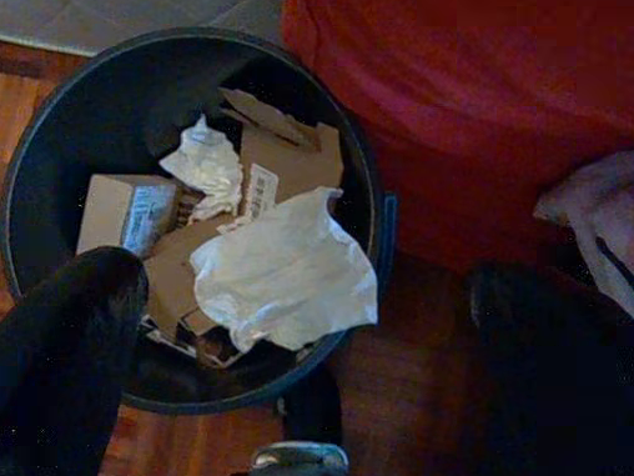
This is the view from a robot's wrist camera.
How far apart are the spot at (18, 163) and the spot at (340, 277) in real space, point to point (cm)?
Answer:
Roughly 26.0 centimetres
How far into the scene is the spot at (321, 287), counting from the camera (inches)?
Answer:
Roughly 15.3 inches
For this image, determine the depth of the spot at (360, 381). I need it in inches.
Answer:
Roughly 25.0 inches
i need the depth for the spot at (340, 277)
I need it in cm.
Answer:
Roughly 37.4 centimetres
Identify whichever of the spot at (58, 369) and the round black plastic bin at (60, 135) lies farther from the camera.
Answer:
The round black plastic bin at (60, 135)
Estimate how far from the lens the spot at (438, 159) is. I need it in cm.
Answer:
Roughly 39.9 centimetres
